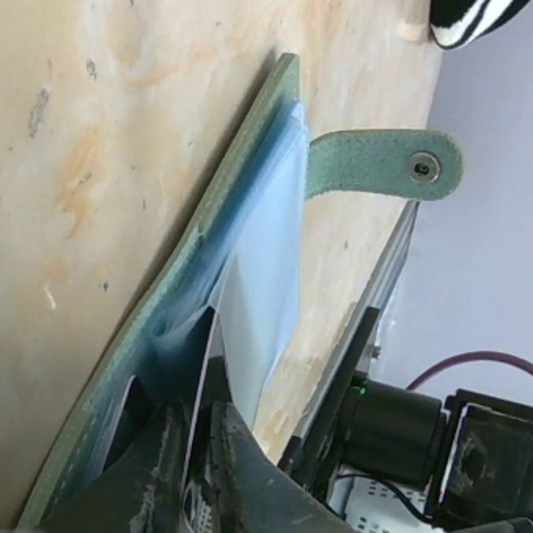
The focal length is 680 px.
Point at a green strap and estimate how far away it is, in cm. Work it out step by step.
Location: (389, 162)
Edges: (384, 193), (385, 130)
Apparent span = sqrt((385 - 384)^2 + (193 - 130)^2) = 63 px
True span ≈ 1.8 cm
Depth = focal length * true span / apparent span = 680 * 1.8 / 63 = 19.4 cm
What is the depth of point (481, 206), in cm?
66.4
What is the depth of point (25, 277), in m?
0.094
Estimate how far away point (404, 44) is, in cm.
34.5
